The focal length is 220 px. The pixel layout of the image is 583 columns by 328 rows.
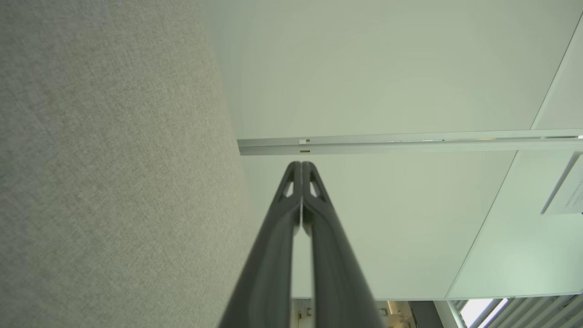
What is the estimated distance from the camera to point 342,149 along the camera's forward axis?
0.755 m

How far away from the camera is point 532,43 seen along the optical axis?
21.02 inches

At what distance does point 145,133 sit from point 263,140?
22.83 inches

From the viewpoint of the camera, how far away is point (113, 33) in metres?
0.157

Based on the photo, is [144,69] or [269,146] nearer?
[144,69]

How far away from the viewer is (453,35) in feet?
1.816

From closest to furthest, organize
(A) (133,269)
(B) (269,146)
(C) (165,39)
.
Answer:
(A) (133,269) < (C) (165,39) < (B) (269,146)

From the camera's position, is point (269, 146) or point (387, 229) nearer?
point (269, 146)

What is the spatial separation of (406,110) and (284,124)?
1.228 ft

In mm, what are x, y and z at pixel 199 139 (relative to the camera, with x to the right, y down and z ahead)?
(-115, -21, 275)

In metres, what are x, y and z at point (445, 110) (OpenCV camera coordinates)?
(0.456, -0.138, 0.650)

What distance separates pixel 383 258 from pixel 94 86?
3.792 ft

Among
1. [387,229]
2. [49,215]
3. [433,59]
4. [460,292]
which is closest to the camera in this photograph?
[49,215]

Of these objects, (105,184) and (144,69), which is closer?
(105,184)

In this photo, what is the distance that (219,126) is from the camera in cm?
33.8

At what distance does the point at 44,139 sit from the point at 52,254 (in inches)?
2.59

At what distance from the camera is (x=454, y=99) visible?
63.1 cm

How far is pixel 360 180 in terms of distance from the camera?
815mm

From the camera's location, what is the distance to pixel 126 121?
169 mm

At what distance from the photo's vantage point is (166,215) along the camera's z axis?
0.212 metres

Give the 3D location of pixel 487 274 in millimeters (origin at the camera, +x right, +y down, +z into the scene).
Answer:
(912, 552, 987)

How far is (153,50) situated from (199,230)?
201 mm

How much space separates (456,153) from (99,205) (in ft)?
2.884
